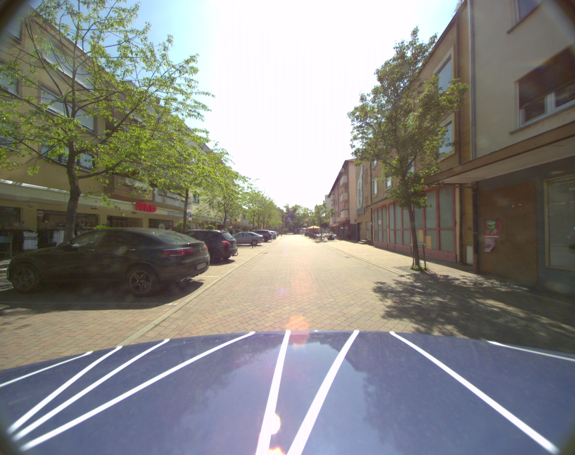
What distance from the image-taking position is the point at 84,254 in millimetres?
4706

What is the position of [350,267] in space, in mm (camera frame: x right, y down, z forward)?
(2862, 1738, 9383)

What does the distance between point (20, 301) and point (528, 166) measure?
12243 millimetres

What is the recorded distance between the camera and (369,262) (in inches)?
414

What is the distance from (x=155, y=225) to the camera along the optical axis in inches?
882

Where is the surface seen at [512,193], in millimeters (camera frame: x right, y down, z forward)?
(6164, -1002, 5558)

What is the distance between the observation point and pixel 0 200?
28.4 feet

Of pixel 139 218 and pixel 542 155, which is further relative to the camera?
pixel 139 218

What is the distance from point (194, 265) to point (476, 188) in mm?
8919

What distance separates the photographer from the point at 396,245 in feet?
47.0

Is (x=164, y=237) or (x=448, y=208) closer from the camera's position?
(x=164, y=237)

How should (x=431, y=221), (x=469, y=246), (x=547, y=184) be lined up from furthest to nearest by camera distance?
(x=431, y=221)
(x=469, y=246)
(x=547, y=184)

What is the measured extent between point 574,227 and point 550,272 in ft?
3.96

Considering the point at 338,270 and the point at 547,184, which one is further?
the point at 338,270

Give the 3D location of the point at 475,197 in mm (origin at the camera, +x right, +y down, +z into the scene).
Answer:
(6005, -1040, 6501)

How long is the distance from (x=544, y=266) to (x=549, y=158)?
2.63m

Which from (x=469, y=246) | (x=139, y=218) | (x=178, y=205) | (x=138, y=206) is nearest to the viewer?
(x=469, y=246)

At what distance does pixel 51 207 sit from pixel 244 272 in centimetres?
1162

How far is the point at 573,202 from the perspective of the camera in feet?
15.8

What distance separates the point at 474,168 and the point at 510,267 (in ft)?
10.1

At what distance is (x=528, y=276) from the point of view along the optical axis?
5202 mm

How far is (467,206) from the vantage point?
775 centimetres

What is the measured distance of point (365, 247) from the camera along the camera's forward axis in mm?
18709
